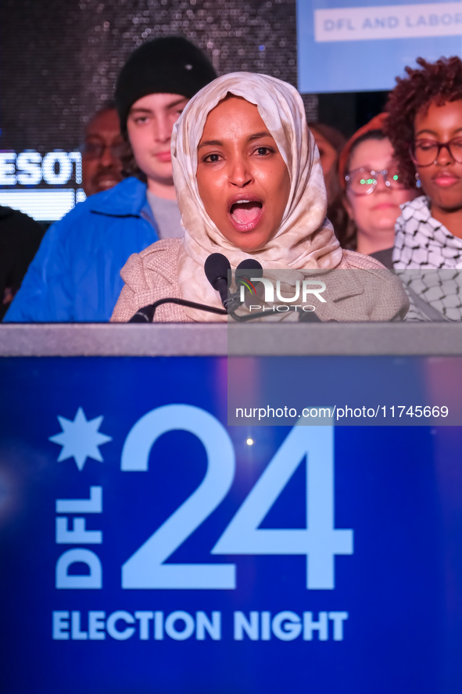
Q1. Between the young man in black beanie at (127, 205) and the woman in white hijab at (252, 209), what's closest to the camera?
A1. The woman in white hijab

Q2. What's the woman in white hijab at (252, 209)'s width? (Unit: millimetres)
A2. 365 millimetres

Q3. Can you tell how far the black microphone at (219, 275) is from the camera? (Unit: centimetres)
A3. 111.8 centimetres

